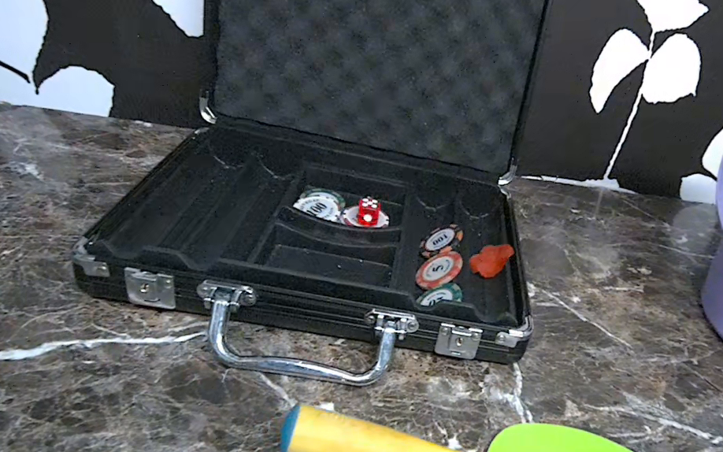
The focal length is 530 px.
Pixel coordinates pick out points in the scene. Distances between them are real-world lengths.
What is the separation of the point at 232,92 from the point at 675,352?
0.45 metres

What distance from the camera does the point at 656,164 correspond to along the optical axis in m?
0.66

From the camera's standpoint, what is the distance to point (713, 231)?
56.9cm

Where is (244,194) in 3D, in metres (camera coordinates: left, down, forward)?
(0.092, -0.022, 0.485)

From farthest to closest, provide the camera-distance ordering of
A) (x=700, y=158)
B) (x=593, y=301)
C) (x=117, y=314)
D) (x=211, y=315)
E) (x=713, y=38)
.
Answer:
(x=700, y=158)
(x=713, y=38)
(x=593, y=301)
(x=117, y=314)
(x=211, y=315)

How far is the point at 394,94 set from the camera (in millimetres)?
516

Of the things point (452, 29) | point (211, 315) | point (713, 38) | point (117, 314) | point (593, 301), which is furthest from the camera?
point (713, 38)

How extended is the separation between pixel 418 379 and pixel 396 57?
0.29m

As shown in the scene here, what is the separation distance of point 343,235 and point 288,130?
0.434 feet

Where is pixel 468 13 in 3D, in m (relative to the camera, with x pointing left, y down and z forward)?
(-0.100, -0.178, 0.487)

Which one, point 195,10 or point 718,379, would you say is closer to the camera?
point 718,379

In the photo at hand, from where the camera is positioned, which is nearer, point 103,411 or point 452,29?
point 103,411

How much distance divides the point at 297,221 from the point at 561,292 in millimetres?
232

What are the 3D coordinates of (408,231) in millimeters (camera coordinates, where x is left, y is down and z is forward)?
(-43, 5, 452)

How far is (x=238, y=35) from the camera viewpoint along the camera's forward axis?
524mm

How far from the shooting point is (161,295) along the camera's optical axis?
36.4 cm

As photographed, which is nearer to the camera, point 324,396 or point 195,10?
point 324,396

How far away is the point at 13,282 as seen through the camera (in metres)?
0.39

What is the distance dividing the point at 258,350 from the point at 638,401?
265 millimetres

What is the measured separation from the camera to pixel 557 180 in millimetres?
660

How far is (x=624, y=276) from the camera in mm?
471

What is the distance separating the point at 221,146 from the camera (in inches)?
20.88

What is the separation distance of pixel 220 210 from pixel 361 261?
0.12 metres
